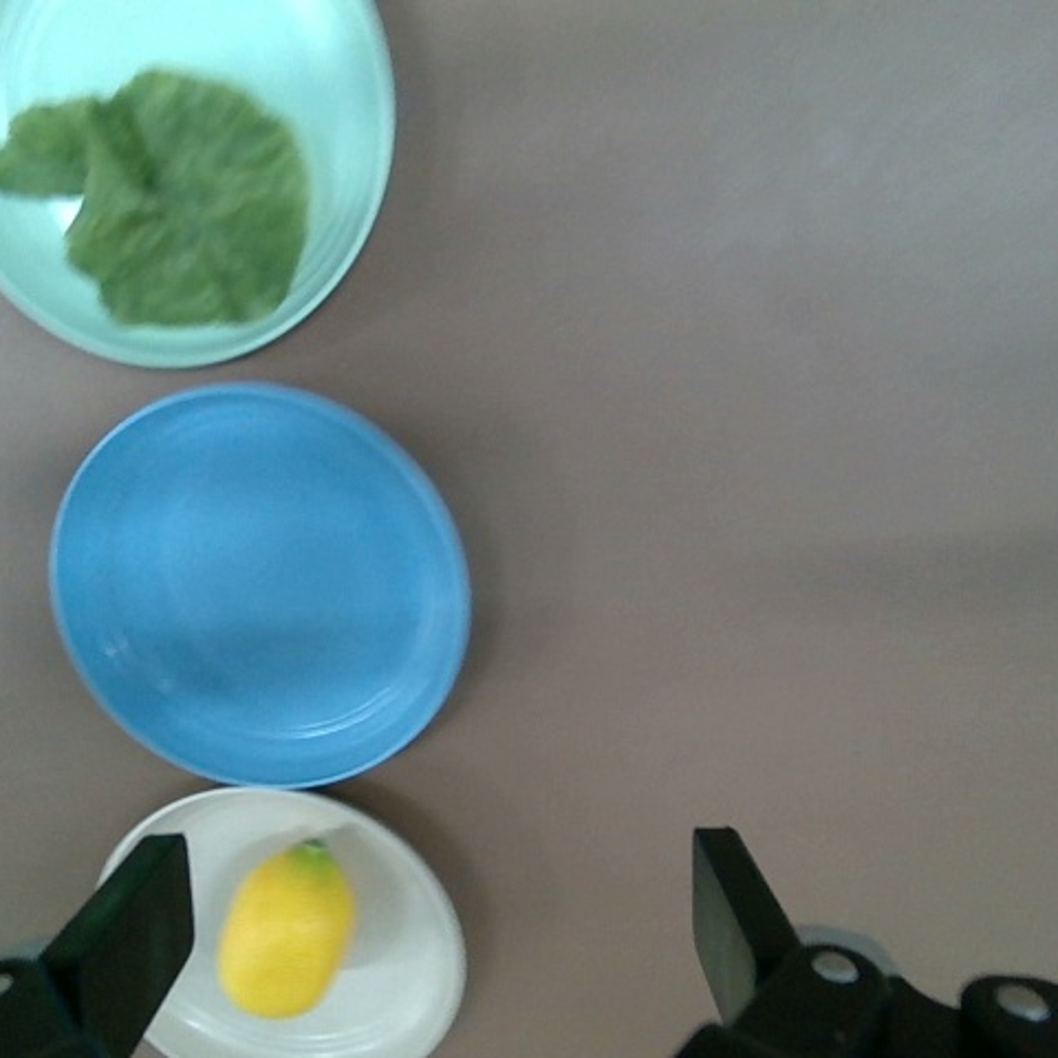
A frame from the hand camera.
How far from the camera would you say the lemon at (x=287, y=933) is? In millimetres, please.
That's 393mm.
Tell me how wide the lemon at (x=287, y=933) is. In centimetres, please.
It's about 6.0cm across.
